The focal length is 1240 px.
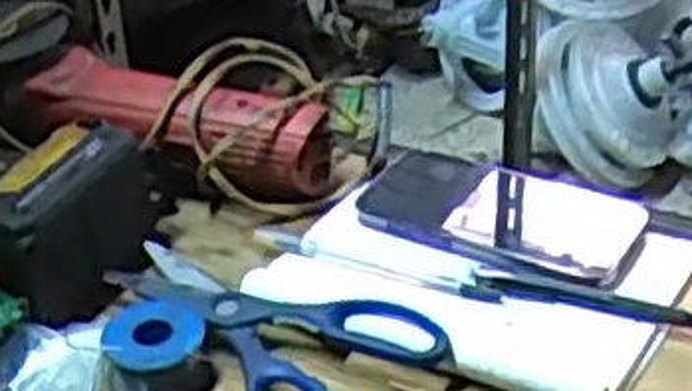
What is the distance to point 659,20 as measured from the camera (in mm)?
1082

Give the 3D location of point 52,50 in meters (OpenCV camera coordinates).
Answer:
(-0.193, -0.095, 0.818)

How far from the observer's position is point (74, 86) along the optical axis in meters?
0.80

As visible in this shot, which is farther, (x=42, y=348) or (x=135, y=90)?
(x=135, y=90)

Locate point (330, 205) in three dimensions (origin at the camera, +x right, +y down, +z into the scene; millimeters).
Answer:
(-10, 6, 772)

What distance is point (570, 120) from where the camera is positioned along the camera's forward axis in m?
0.99

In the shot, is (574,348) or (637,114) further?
(637,114)

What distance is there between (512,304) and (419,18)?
548 millimetres

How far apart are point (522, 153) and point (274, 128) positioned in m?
0.36

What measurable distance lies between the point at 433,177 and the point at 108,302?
21.2 centimetres

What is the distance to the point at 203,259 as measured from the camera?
75.0 centimetres

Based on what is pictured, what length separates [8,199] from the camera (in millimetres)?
671

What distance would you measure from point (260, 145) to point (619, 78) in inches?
15.10

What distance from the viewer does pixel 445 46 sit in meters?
1.12

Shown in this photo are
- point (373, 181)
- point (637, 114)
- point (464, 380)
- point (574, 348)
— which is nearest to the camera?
point (464, 380)

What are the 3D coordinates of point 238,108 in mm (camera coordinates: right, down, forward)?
(-66, -53, 767)

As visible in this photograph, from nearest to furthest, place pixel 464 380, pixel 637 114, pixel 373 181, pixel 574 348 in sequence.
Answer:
pixel 464 380 < pixel 574 348 < pixel 373 181 < pixel 637 114

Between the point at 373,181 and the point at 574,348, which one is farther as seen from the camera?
the point at 373,181

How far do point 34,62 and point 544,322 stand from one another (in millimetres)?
362

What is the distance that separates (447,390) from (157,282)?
17.5cm

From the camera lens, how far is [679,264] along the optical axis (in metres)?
0.73

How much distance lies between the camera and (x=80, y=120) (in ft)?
2.56

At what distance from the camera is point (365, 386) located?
0.65 metres
